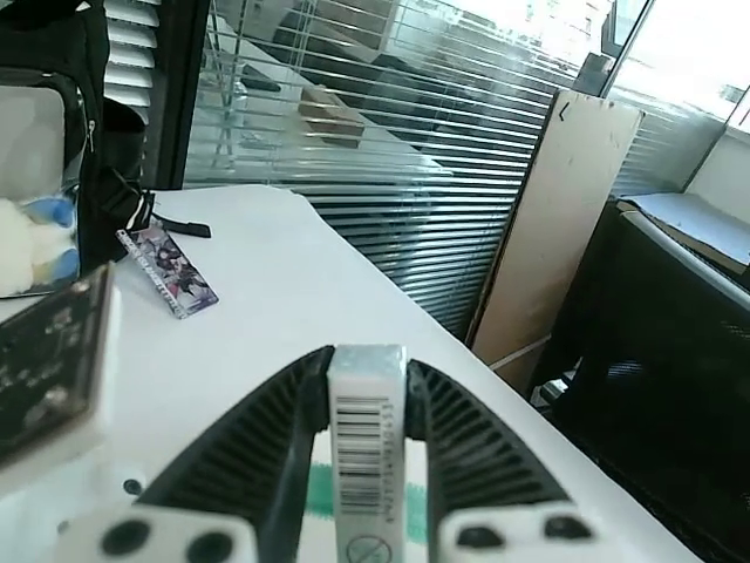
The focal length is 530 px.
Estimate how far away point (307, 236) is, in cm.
69.2
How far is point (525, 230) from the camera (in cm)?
120.6
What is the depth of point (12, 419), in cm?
9.1
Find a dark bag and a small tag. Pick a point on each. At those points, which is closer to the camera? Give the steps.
Dark bag: at (53, 106), depth ≈ 38.0 cm
Small tag: at (170, 273), depth ≈ 49.2 cm
Comparison: 38.0 < 49.2
Answer: dark bag
